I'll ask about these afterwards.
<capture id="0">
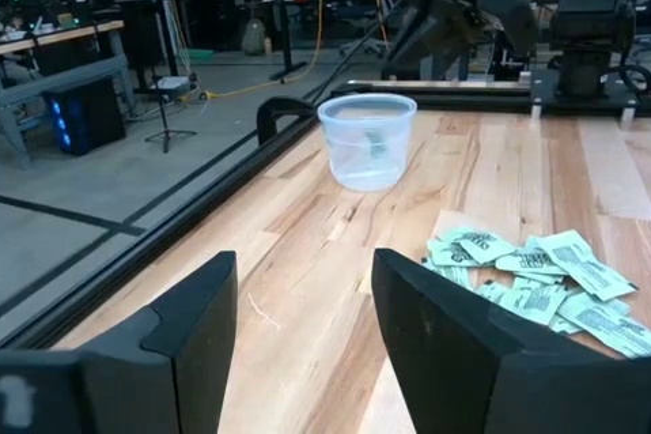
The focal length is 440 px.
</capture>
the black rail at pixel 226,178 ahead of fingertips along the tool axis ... 40.2 centimetres
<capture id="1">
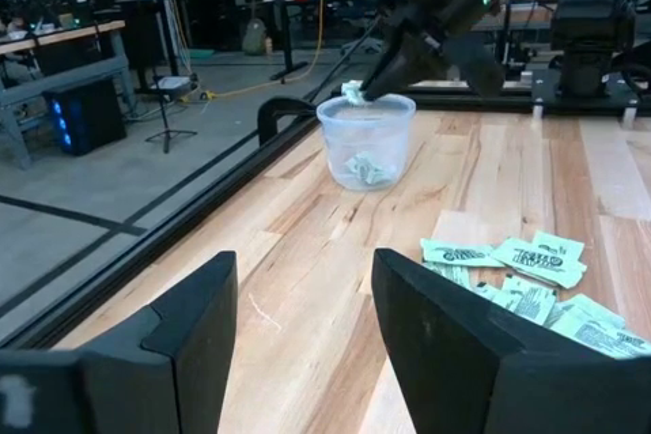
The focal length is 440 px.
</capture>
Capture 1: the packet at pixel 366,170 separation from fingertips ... 37.5 centimetres
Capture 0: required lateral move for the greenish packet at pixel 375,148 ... right
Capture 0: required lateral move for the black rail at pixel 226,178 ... left
